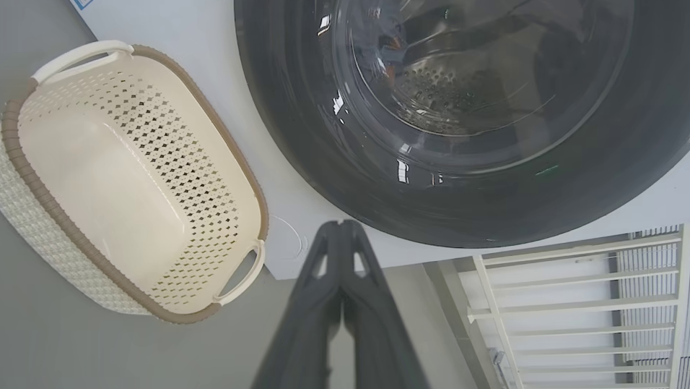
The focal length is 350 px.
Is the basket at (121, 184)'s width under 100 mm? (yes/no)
No.
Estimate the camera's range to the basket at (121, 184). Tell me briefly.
I'd say 464 mm.
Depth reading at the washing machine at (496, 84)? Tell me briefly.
The camera is 385 mm from the washing machine at (496, 84).
